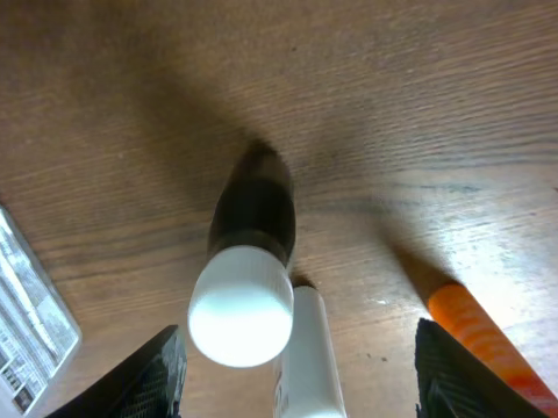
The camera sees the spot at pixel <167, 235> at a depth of 22 cm.
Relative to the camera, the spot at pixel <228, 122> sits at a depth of 20 cm.
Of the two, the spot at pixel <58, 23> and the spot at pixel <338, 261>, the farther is the spot at pixel <338, 261>.
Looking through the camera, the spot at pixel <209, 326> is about 10 cm away.
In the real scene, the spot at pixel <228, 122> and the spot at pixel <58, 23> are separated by 9 cm, point to point.
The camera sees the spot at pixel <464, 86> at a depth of 19 cm.
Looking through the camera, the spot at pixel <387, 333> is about 24 cm away.
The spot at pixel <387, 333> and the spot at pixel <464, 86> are 16 cm apart.
